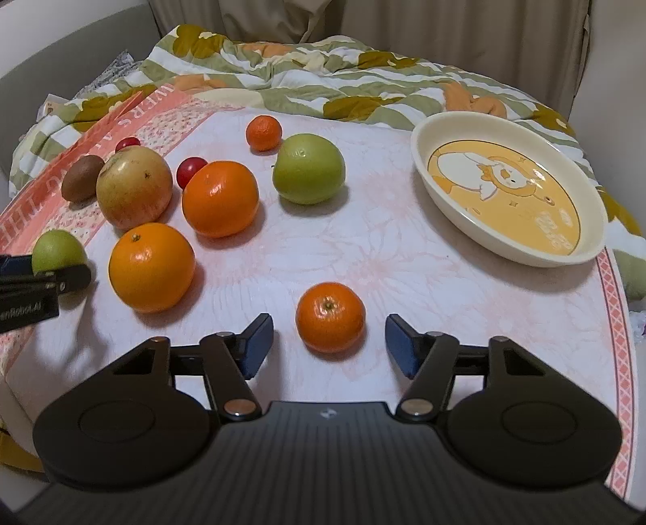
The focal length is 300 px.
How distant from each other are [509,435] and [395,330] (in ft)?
0.266

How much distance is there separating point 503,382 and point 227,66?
1.097 metres

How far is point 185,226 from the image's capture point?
22.5 cm

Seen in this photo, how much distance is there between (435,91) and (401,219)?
2.145 feet

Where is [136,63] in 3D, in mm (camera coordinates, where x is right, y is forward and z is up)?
(-920, 1033, 892)

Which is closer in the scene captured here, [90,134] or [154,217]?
[154,217]

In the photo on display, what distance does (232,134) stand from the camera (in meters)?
0.311

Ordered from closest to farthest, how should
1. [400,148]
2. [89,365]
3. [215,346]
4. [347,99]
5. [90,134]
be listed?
[215,346] < [89,365] < [400,148] < [90,134] < [347,99]

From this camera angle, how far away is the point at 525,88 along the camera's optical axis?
103.9cm

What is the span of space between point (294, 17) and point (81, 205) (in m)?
1.296

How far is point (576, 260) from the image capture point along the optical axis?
15.6 cm

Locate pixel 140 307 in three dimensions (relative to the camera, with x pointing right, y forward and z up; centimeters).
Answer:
(-11.4, 15.7, -3.6)

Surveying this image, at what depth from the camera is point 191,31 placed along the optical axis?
0.880 metres

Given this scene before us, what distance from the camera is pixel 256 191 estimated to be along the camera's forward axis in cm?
20.9

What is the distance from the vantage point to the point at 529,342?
15.8cm

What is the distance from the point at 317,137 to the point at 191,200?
0.337 ft

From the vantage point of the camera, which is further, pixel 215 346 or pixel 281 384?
pixel 281 384

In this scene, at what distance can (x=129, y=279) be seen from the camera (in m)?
0.148

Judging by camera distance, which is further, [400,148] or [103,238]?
[400,148]

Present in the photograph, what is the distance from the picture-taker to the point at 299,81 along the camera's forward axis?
796mm

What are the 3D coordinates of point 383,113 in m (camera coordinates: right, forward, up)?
(0.122, 0.606, 0.295)

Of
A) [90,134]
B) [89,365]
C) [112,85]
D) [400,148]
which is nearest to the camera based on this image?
[89,365]

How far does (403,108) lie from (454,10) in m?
0.806
